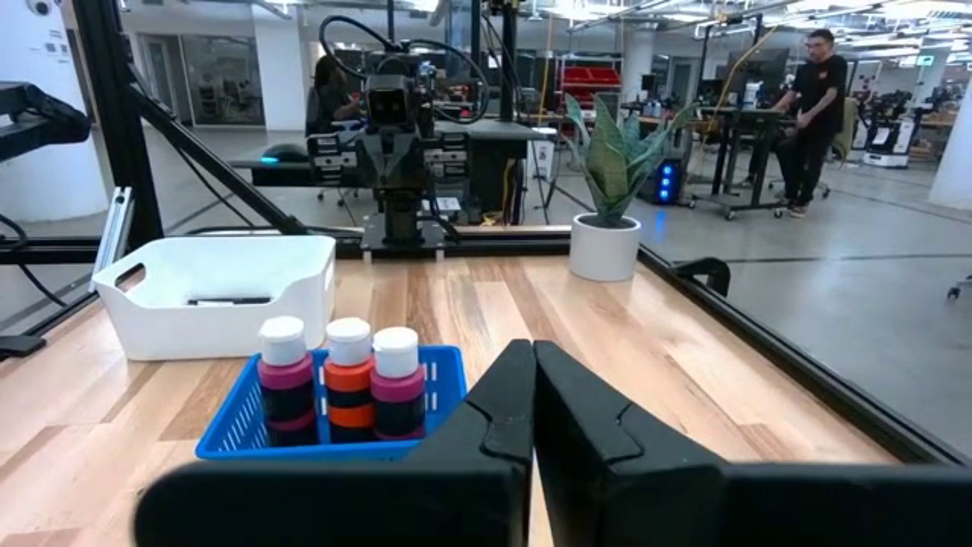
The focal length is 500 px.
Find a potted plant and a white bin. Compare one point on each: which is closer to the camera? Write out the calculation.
Potted plant: at (618, 157), depth ≈ 62.9 cm
White bin: at (214, 266), depth ≈ 55.7 cm
Comparison: 55.7 < 62.9
Answer: white bin
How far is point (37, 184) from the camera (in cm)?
308.6
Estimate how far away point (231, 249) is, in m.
0.556
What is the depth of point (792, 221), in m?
4.244
